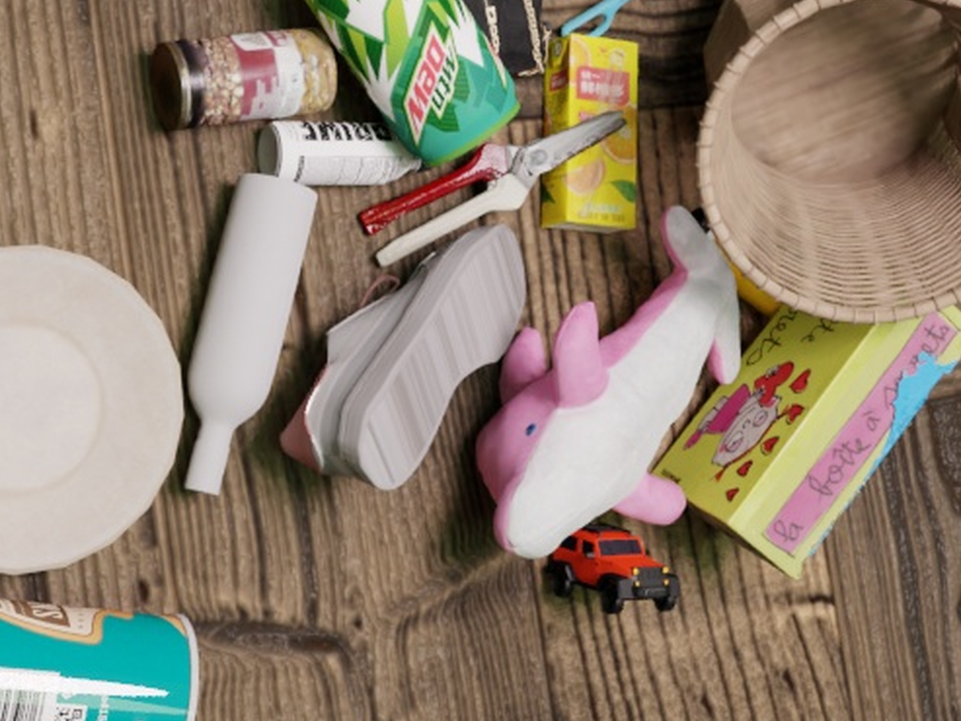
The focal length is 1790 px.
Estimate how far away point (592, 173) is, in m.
1.234
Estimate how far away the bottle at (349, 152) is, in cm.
116.5
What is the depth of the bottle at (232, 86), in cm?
112.7
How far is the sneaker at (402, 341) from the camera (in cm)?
114.6
